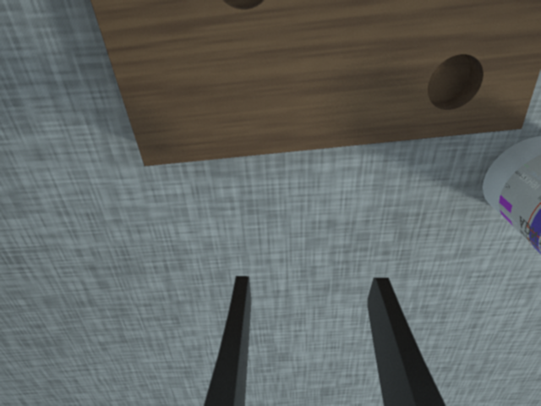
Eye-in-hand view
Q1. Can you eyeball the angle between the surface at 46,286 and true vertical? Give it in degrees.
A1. 90 deg

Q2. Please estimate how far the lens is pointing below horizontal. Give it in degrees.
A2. 57 deg

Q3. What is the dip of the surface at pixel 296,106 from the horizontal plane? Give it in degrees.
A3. 0 deg

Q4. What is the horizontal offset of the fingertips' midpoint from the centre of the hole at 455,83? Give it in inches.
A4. 3.2 inches

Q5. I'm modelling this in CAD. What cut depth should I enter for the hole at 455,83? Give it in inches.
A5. 0.4 inches

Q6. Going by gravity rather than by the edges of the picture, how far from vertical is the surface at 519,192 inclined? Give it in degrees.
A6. 0 deg

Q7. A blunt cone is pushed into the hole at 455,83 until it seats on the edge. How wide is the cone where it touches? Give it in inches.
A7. 0.8 inches

